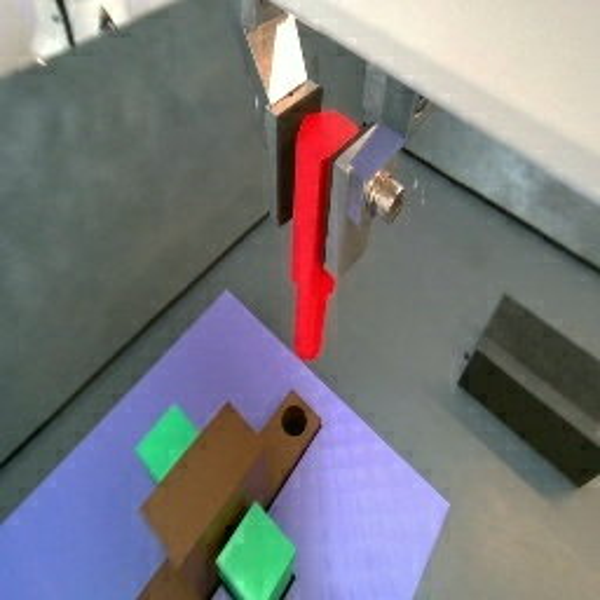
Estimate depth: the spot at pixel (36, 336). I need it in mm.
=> Looks like 328 mm.
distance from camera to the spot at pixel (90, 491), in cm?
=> Close to 25.6 cm.
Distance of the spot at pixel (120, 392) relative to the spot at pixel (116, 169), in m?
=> Somewhere around 0.167 m.
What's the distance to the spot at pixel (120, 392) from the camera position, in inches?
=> Roughly 13.9 in from the viewpoint.
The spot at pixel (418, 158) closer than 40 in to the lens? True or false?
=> True.
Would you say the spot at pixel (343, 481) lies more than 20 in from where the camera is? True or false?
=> False.
